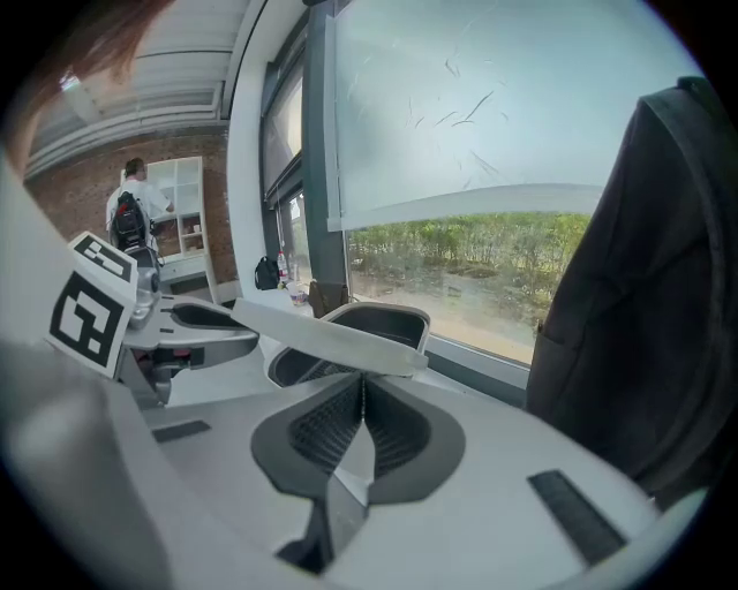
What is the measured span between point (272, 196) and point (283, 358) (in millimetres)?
1194

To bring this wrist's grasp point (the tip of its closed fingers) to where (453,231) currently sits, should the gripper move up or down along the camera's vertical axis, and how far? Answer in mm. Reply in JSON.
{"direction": "up", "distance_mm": 188}

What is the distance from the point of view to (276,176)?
3.490ft

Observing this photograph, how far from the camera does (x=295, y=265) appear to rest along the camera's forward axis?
1.217 meters

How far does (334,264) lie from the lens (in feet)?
2.169

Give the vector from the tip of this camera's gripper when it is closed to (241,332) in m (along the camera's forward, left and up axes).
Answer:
(0.043, 0.119, 0.011)

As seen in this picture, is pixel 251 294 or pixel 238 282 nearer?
pixel 251 294

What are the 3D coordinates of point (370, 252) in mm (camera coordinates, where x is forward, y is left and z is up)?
(581, -10, 128)

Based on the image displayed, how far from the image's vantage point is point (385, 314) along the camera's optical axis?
1.114 feet

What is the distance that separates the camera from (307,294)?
2.855 ft

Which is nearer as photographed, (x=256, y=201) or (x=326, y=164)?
(x=326, y=164)

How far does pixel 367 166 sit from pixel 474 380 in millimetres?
644

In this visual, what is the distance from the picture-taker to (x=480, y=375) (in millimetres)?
303

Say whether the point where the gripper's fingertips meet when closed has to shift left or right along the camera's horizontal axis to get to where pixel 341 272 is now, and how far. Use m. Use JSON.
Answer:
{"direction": "left", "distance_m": 0.096}

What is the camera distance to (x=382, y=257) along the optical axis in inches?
21.66

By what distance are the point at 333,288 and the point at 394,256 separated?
0.684 ft

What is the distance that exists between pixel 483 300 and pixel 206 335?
1.518ft

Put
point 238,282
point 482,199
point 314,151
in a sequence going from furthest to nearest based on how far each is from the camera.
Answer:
point 238,282, point 314,151, point 482,199

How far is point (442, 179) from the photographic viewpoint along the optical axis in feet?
1.086

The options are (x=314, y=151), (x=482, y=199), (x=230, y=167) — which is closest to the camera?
(x=482, y=199)

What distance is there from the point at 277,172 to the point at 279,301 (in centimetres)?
95.5

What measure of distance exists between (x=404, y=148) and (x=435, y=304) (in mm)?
422

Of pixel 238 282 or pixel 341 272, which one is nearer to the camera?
pixel 341 272

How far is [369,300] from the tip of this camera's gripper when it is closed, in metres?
0.546

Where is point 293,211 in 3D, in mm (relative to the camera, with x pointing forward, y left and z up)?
(1027, 482, 515)

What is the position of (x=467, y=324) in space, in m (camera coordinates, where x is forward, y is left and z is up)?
(0.391, -0.246, -0.083)

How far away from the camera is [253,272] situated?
1232mm
